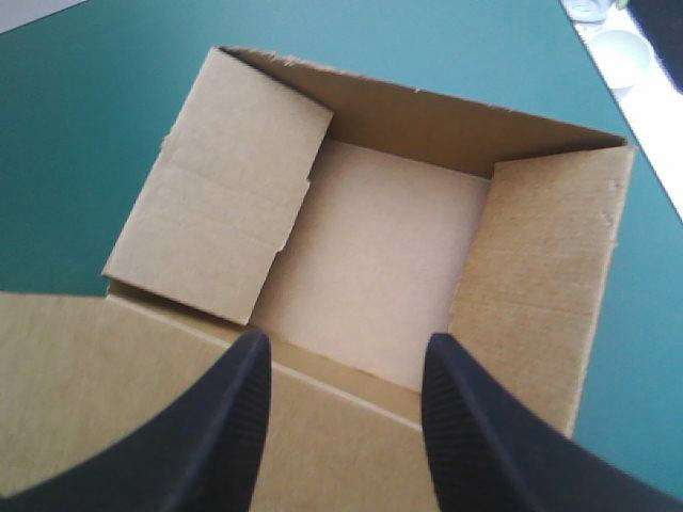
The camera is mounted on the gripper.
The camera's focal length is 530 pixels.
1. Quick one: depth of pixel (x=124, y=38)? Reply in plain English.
Pixel (x=124, y=38) sits about 52.3 centimetres away.
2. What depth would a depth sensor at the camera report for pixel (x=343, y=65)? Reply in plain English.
Approximately 46.9 centimetres.
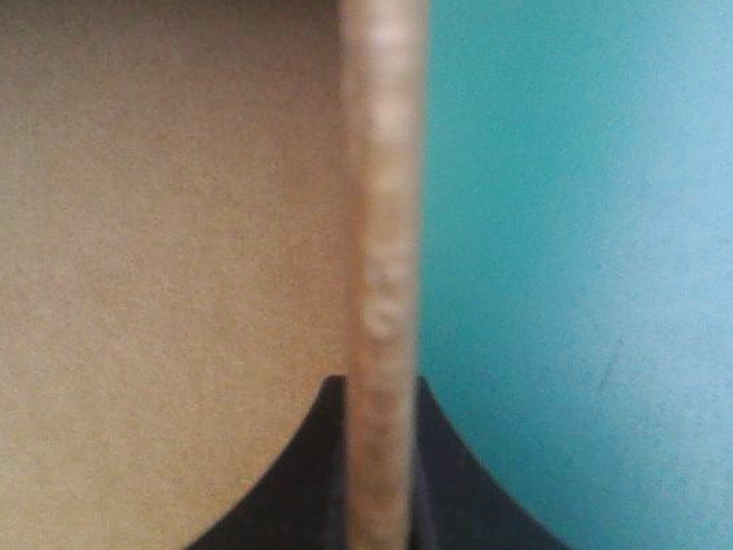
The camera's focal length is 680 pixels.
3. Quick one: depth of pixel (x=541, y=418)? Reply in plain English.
Pixel (x=541, y=418) sits about 31.8 centimetres away.
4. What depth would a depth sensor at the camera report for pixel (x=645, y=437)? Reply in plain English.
Approximately 29.8 centimetres.
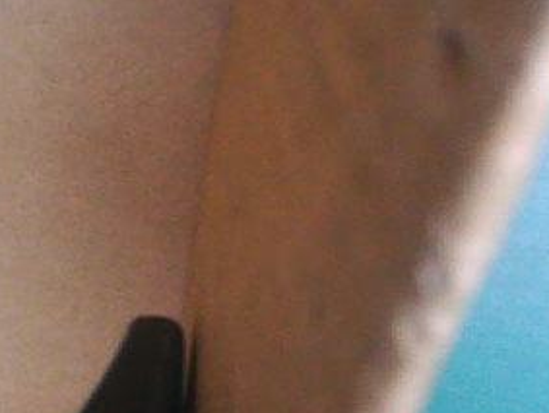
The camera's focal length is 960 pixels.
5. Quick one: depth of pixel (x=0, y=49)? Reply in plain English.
Pixel (x=0, y=49) sits about 15.4 centimetres away.
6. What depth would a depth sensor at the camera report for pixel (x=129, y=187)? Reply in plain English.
Approximately 16.3 centimetres.
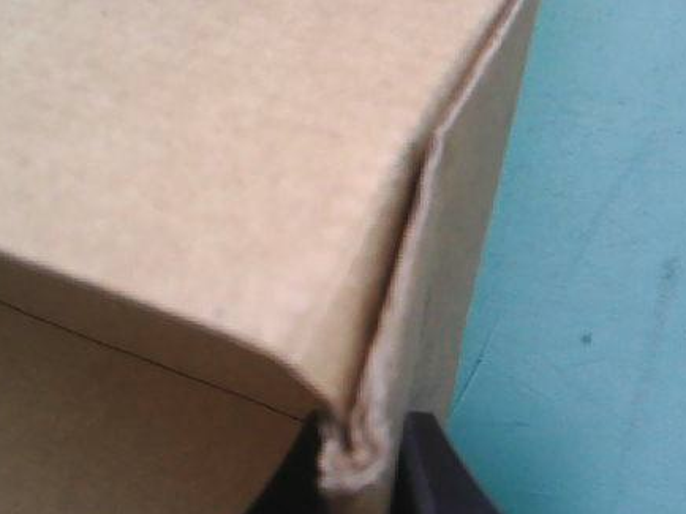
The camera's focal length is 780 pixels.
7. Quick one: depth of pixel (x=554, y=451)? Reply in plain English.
Pixel (x=554, y=451) sits about 24.3 centimetres away.
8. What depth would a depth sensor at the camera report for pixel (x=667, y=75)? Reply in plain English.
Approximately 29.0 centimetres.
